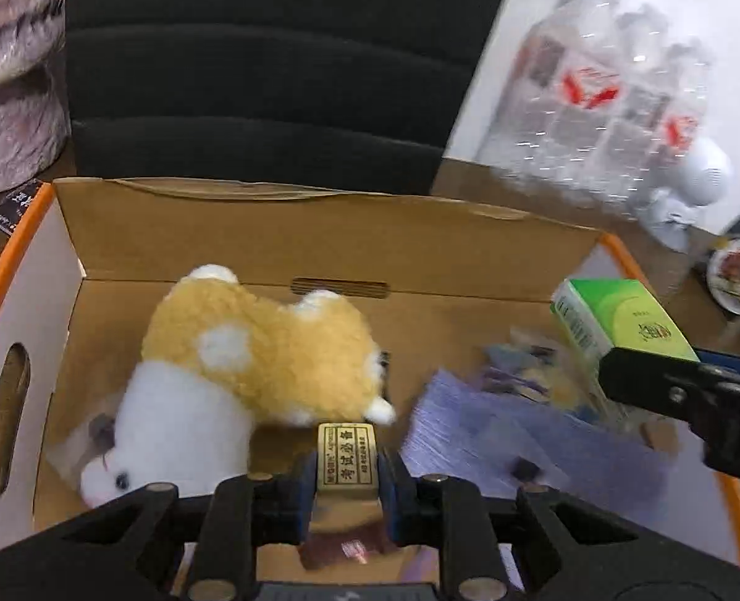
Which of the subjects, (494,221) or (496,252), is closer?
(494,221)

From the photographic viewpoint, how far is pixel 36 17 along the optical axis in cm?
20.6

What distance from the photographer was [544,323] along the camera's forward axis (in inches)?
11.91

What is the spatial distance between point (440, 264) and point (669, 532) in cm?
20.7

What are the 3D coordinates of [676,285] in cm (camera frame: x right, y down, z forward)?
(32.0, -2.3, 40.6)

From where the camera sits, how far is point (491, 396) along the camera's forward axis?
23.2 centimetres

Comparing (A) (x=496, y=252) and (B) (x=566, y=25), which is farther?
(B) (x=566, y=25)

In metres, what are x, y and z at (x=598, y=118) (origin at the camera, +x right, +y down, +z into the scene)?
(0.211, -0.173, 0.368)

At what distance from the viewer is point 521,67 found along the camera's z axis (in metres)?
0.366

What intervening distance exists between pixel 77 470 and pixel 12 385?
0.160 ft

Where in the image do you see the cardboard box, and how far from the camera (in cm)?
[327, 231], 24.5 cm

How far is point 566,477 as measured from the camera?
0.202m

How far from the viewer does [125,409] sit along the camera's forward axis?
150 millimetres

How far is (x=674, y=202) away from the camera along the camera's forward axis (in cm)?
44.8

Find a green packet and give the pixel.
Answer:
[624, 317]

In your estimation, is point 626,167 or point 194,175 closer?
point 194,175

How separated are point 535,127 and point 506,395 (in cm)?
27.6

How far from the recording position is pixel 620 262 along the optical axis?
26.1cm

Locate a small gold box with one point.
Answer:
(346, 459)

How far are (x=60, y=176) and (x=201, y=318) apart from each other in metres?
0.247

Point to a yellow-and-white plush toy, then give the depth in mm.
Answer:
(235, 373), 166 mm
